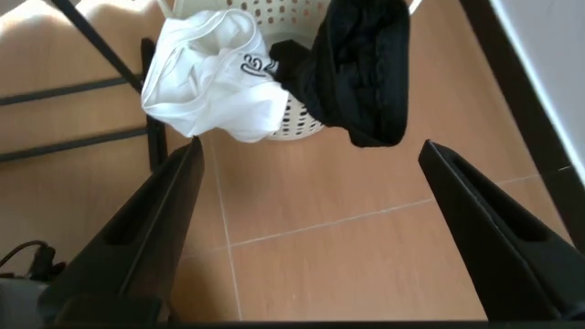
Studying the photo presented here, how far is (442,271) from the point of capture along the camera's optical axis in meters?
0.683

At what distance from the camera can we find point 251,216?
70.4 centimetres

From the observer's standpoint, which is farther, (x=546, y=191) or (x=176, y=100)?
(x=546, y=191)

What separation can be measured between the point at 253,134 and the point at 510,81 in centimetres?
76.4

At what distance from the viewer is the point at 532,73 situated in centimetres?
76.9

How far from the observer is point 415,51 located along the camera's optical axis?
850 millimetres

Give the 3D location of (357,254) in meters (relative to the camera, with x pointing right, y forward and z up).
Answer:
(0.155, 0.687, -0.208)

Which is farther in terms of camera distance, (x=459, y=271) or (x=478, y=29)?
(x=478, y=29)

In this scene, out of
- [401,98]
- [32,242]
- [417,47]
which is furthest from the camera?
[417,47]

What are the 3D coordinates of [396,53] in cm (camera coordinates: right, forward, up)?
(14.7, 41.2, 15.6)

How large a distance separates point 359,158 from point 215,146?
14.47 inches

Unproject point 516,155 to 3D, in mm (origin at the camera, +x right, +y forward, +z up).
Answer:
(597, 773, 24)

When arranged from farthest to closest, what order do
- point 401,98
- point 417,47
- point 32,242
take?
point 417,47, point 32,242, point 401,98

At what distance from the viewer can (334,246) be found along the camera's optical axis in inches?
27.15

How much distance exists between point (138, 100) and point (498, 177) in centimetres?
96.3

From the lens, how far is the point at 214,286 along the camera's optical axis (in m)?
0.657

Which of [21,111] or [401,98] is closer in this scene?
[401,98]

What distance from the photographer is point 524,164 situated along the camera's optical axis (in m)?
0.767

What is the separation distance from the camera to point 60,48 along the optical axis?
808mm

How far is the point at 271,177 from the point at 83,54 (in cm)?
62.9

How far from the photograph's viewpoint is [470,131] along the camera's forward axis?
789 mm

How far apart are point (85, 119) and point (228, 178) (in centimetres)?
41.0

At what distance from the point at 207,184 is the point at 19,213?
17.66 inches
